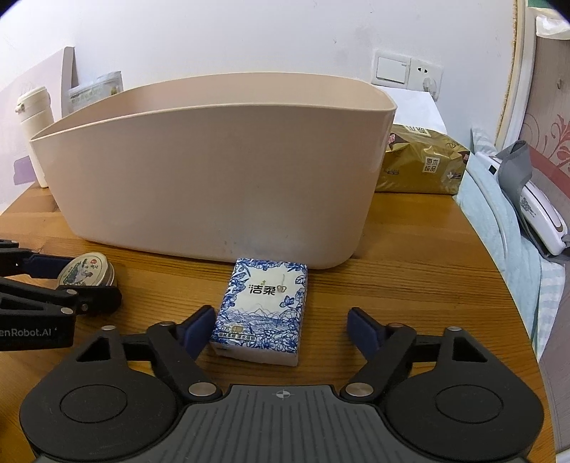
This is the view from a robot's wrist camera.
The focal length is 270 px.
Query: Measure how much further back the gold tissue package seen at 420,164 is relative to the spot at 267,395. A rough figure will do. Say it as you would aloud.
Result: Twenty centimetres.
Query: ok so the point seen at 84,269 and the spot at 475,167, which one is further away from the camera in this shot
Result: The spot at 475,167.
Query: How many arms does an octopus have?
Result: An octopus has eight arms.
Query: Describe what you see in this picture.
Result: A small blue and white patterned pack stands in front of a large beige bin, with black gripper parts in the foreground and a gold package behind.
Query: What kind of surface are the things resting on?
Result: They are resting on a brown wooden surface.
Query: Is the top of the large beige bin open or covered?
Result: Open
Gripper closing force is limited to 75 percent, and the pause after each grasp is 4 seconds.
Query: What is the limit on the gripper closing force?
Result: The gripper closing force is limited to 75 percent.
